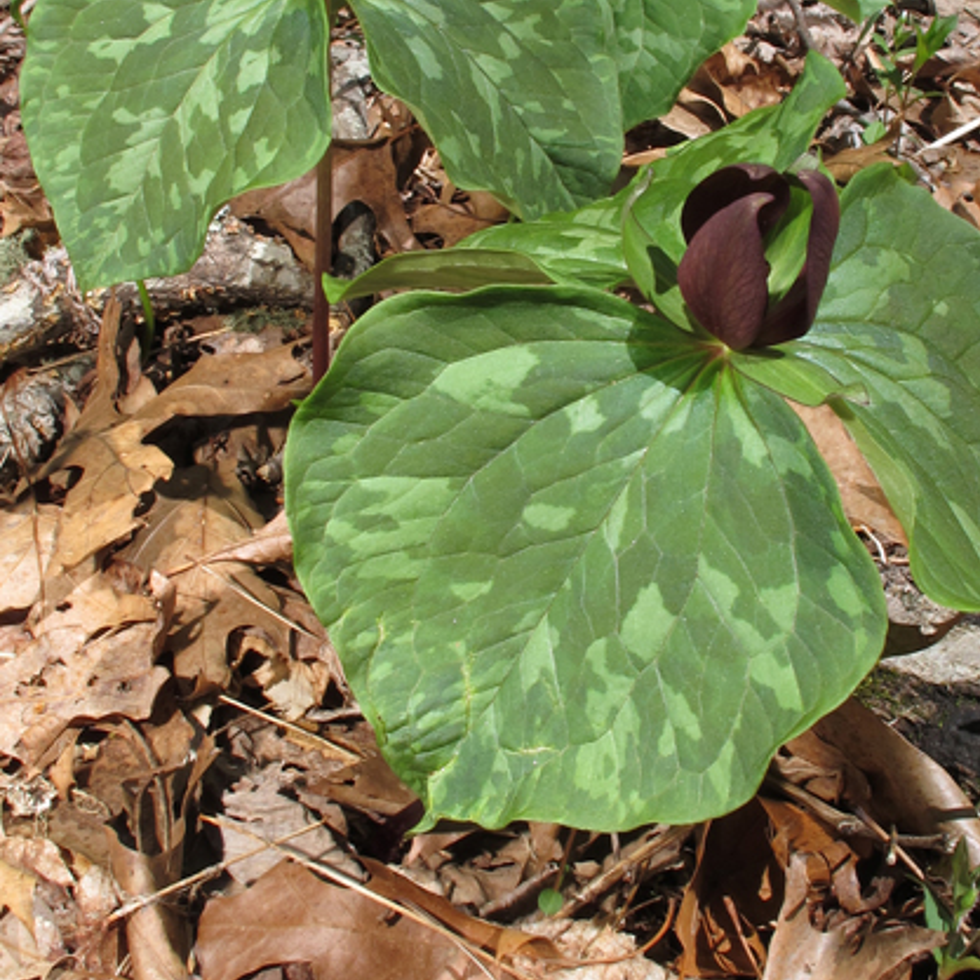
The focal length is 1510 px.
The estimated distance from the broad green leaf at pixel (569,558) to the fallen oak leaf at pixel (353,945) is 13.7cm.
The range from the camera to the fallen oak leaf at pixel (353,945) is 37.1cm.
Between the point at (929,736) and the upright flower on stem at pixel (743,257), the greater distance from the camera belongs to the point at (929,736).
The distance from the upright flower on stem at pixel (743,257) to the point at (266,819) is 21.1cm.
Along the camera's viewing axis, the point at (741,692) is 29.4cm out.
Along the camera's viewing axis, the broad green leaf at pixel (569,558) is 30.2cm out.
